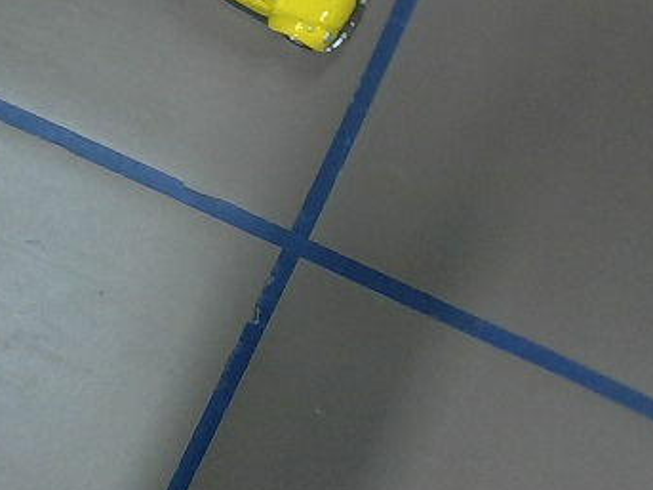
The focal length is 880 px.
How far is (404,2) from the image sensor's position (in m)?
0.437

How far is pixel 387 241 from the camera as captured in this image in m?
0.450

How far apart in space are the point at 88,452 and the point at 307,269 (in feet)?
0.482

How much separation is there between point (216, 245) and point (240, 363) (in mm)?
62

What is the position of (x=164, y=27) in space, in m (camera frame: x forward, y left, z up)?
(0.427, 0.080, 0.108)

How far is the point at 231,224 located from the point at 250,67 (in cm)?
7.9

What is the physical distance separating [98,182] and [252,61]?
0.098 metres

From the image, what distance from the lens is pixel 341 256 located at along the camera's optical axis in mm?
448

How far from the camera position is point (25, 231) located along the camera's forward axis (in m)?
0.431

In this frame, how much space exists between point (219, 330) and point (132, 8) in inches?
6.59

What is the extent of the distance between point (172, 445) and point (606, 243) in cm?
24.2

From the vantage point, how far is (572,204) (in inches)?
17.99

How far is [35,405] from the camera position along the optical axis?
442 mm

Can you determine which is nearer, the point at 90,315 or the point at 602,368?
the point at 90,315

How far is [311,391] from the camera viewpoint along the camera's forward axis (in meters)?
0.455

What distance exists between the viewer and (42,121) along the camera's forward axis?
42.5 cm

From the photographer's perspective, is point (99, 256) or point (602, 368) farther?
point (602, 368)

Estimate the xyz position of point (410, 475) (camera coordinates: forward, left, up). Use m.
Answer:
(0.465, -0.042, -0.118)

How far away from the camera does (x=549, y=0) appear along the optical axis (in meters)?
0.443

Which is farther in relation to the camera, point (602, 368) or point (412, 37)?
point (602, 368)

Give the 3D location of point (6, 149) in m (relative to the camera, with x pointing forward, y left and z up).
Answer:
(0.425, 0.160, 0.047)
